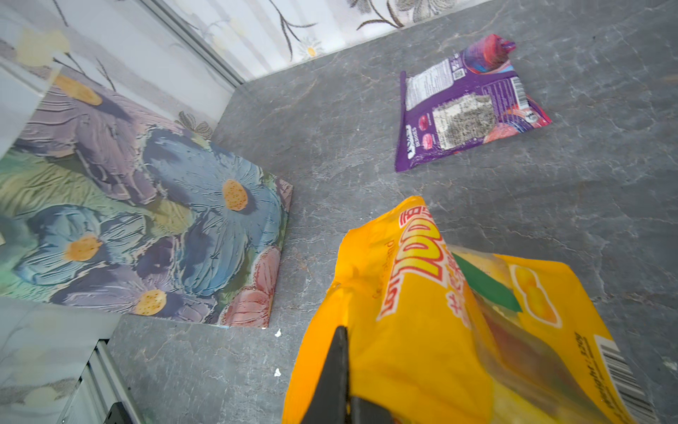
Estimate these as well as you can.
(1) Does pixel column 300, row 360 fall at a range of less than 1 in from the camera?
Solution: No
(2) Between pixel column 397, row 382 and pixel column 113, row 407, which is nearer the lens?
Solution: Pixel column 397, row 382
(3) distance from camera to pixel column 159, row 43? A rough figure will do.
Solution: About 24 in
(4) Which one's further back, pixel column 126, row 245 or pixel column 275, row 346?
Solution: Pixel column 275, row 346
